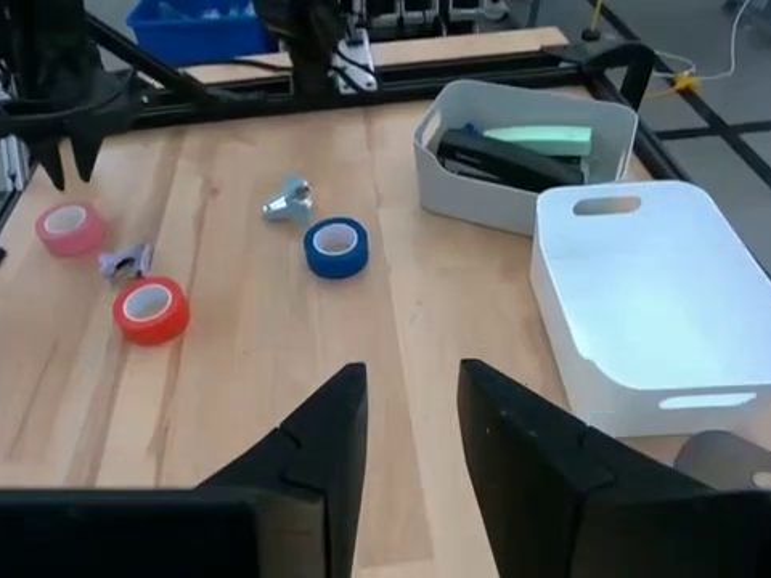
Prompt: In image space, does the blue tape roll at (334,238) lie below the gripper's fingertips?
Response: no

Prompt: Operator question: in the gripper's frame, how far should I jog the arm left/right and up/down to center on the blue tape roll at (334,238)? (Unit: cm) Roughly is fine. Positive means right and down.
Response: [-4, 7]

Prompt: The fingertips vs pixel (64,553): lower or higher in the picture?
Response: higher

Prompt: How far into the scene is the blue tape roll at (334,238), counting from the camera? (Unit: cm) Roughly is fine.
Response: 51

